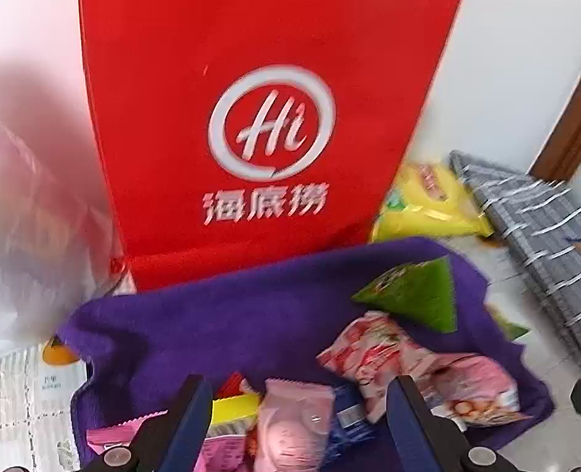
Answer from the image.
Guess how far the purple towel at pixel (214, 327) is from the lens.

Close to 296mm.

Say the depth of the yellow chip bag at pixel (429, 204).

It's 401mm away.

dist the purple towel at pixel (214, 327) to the grey checked cloth at pixel (552, 241)?

I'd say 460mm.

Depth estimate for the red paper bag at pixel (257, 118), please.

232mm, roughly.

how far away is the grey checked cloth at pixel (552, 241) from the camera in this shot

Somewhere near 441mm.

Pick the farther one: the spot at (468, 378) or the spot at (242, 271).

The spot at (242, 271) is further.

Depth to the spot at (157, 368), please.

I'd say 263mm.

From where this photo was taken, how far away is the green triangular packet at pixel (414, 290)?

306mm.

